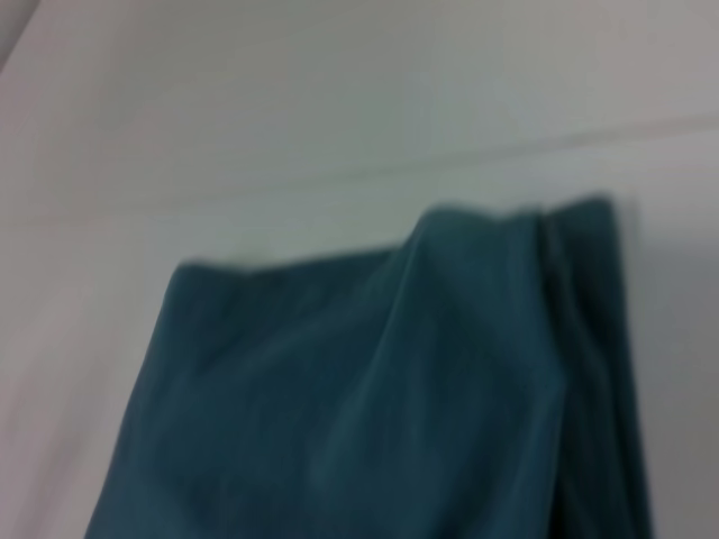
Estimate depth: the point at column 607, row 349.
About 0.273 meters.
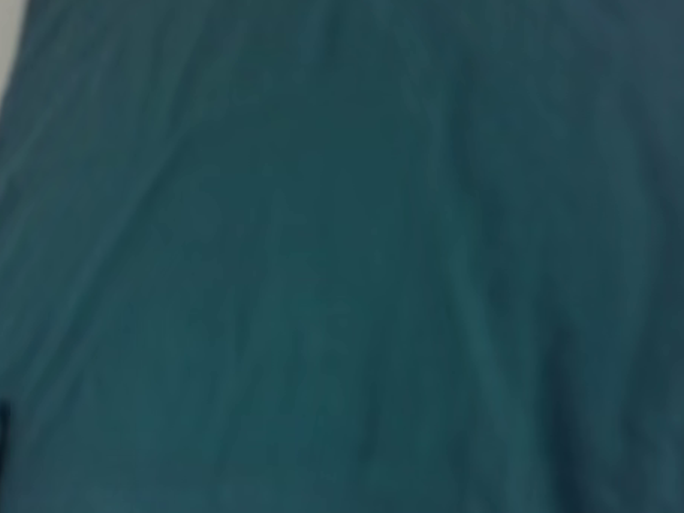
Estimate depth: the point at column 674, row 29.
About 0.365 meters.
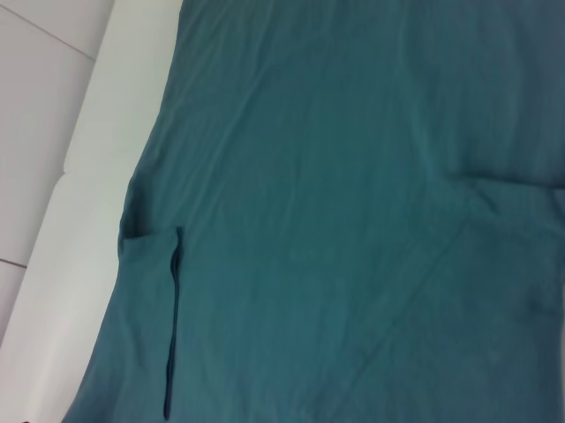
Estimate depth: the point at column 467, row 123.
About 0.344 meters.
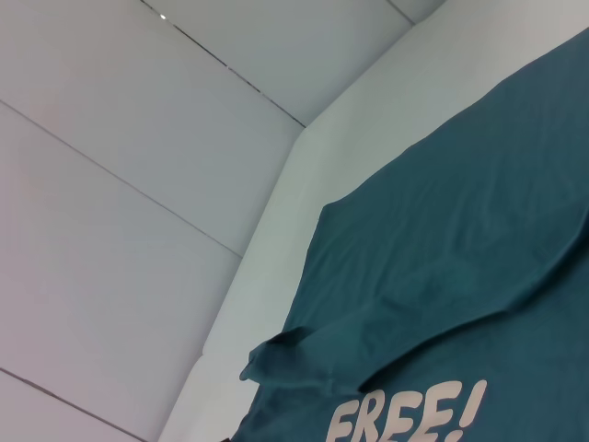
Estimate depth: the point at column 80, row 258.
About 0.962 meters.
